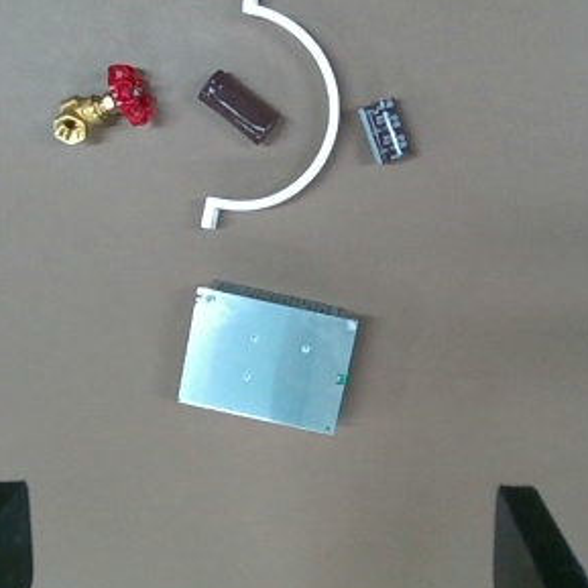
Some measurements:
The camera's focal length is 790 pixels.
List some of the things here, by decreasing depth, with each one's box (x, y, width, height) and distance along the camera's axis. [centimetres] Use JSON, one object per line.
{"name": "silver metal box", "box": [179, 281, 179, 152], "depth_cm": 63.3}
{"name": "black capacitor", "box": [197, 69, 84, 75], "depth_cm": 61.8}
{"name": "brass valve", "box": [53, 65, 102, 79], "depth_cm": 60.2}

